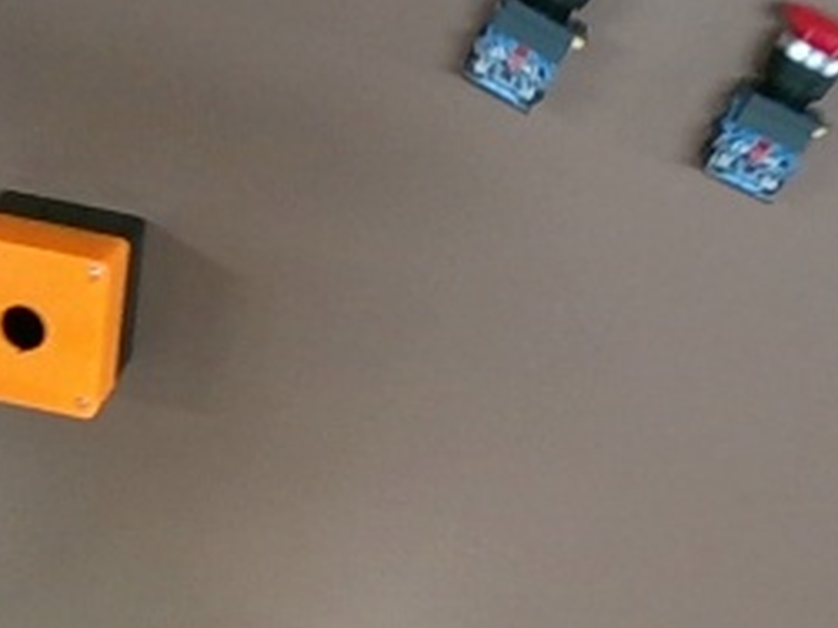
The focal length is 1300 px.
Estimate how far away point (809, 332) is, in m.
0.604
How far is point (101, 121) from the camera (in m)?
0.599
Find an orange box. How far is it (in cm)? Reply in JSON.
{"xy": [41, 272], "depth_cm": 56.4}
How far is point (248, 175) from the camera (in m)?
0.601
